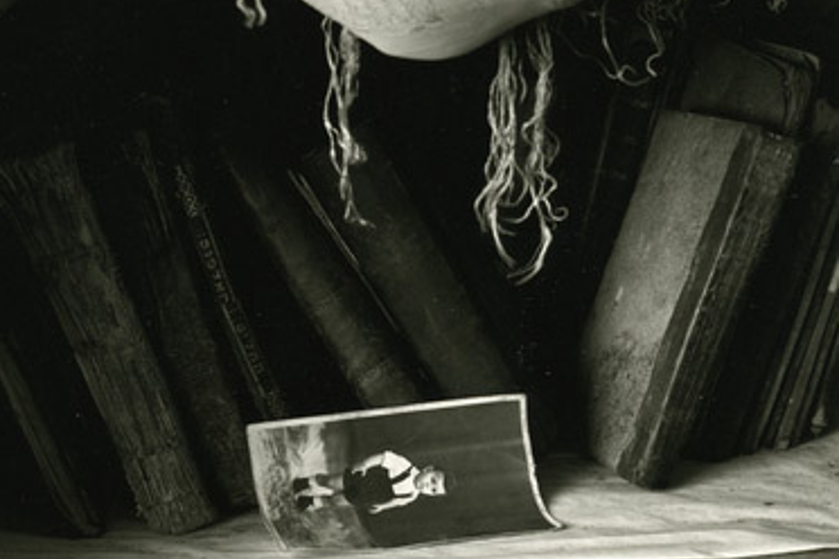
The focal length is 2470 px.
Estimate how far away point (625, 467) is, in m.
1.412
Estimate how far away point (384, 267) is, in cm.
140.3
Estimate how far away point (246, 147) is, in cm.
140.2
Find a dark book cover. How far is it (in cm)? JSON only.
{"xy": [170, 296], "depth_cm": 137.8}
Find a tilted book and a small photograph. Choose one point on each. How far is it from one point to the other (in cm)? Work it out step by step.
Tilted book: pixel (102, 332), depth ≈ 135.7 cm
Small photograph: pixel (398, 474), depth ≈ 135.3 cm
Difference across the image ≈ 18.0 cm
Depth difference = 135.7 − 135.3 = 0.4 cm
Total distance = √(difference across the image² + depth difference²) = √(18.0² + 0.4²) = 18.0 cm
